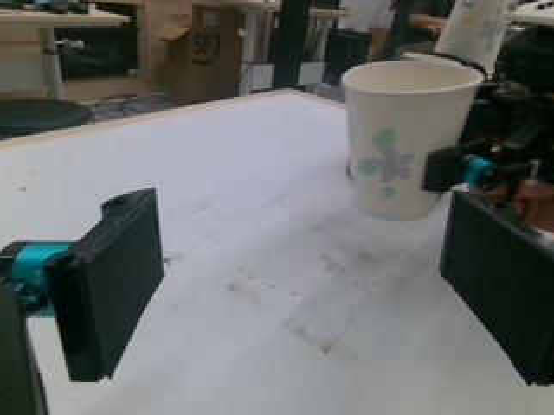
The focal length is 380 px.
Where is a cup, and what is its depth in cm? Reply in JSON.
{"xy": [409, 97], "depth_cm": 18.7}
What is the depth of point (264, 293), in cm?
23.9
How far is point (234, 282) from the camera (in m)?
0.245
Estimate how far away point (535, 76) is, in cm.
23.3
